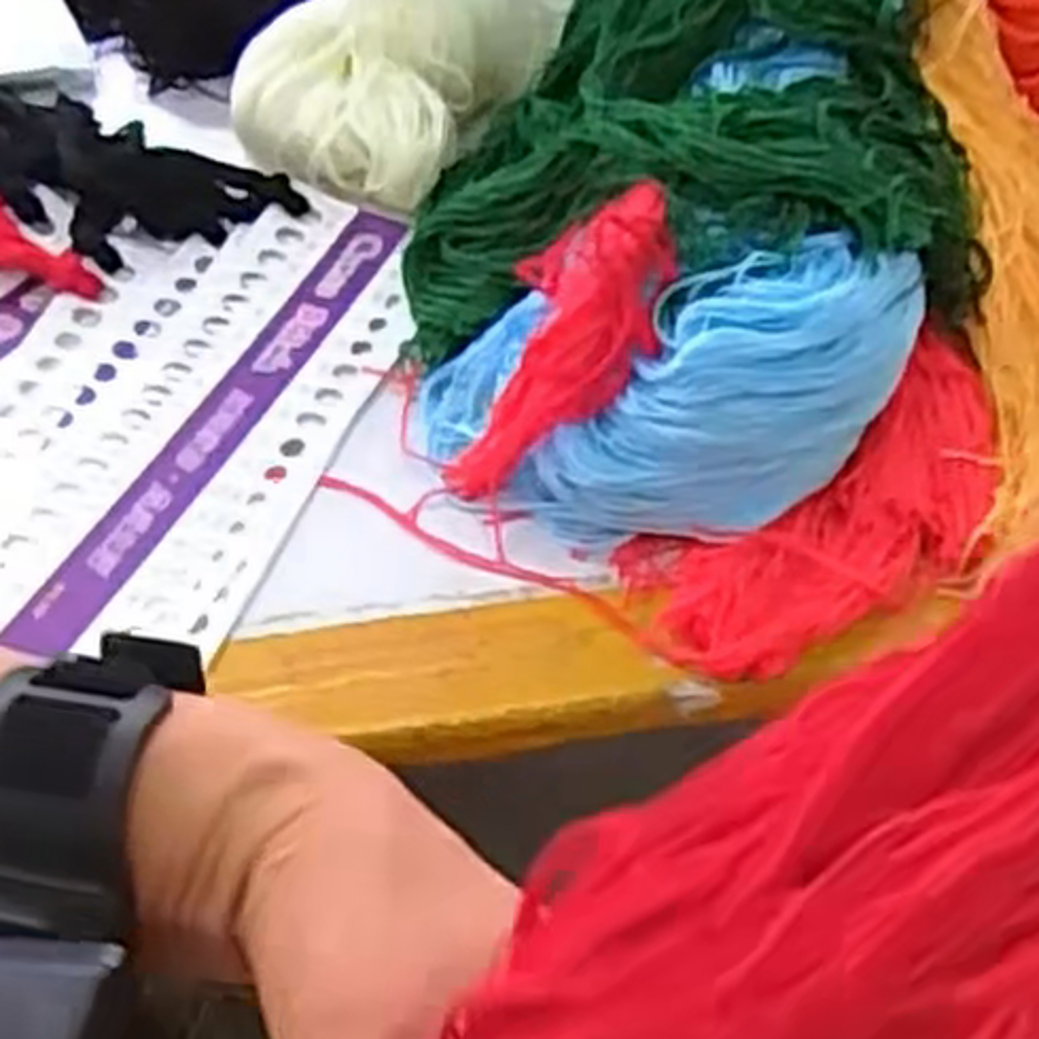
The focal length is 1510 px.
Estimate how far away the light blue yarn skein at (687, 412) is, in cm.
48.6
